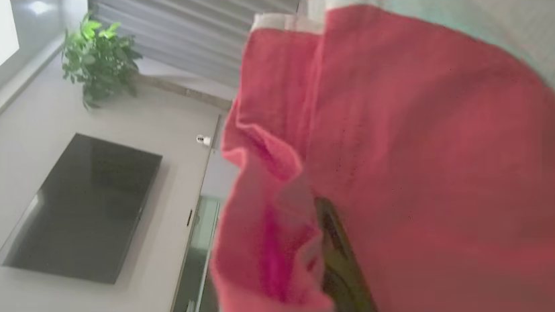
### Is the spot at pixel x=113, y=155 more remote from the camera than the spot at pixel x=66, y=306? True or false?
true

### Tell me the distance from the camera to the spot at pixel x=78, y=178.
8.8 ft

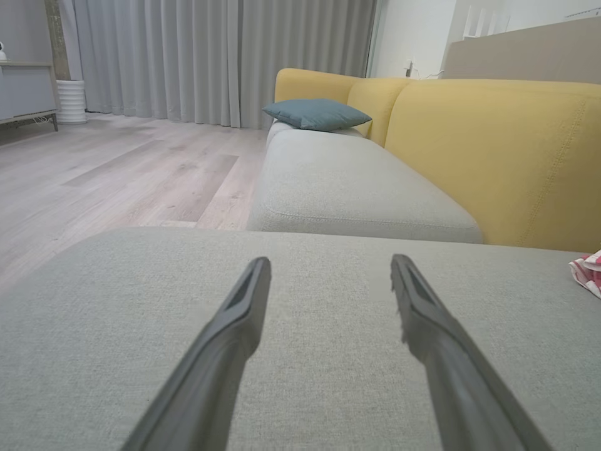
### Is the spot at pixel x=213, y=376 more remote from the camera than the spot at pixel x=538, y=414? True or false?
false

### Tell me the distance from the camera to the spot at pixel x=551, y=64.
3.1 ft

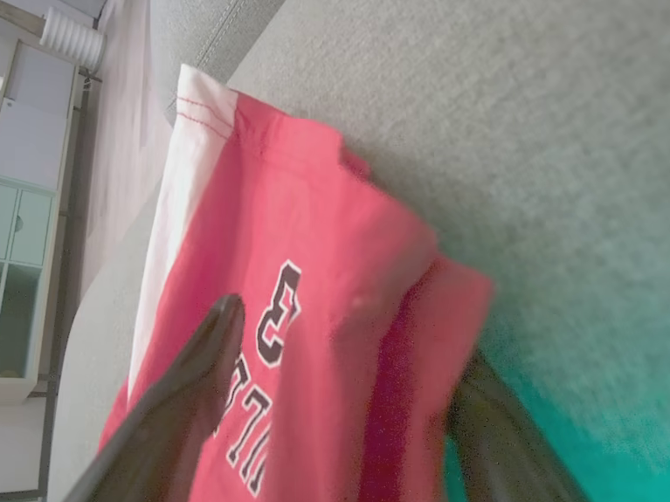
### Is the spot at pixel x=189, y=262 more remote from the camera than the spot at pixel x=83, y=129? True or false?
false

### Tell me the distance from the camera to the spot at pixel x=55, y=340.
7.0 ft

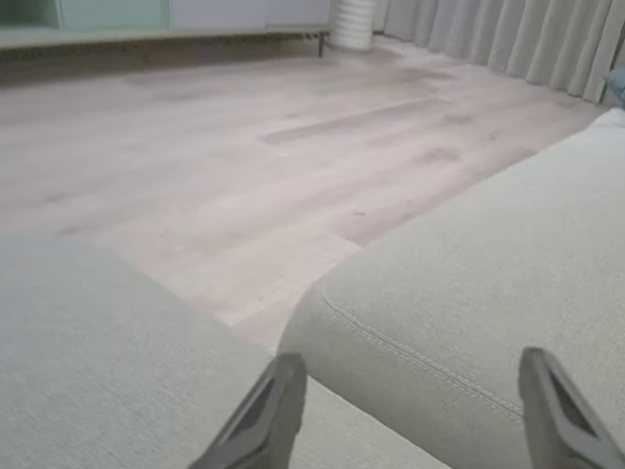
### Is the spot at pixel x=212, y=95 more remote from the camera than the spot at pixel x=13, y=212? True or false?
true

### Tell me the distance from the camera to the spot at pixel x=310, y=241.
4.4 ft

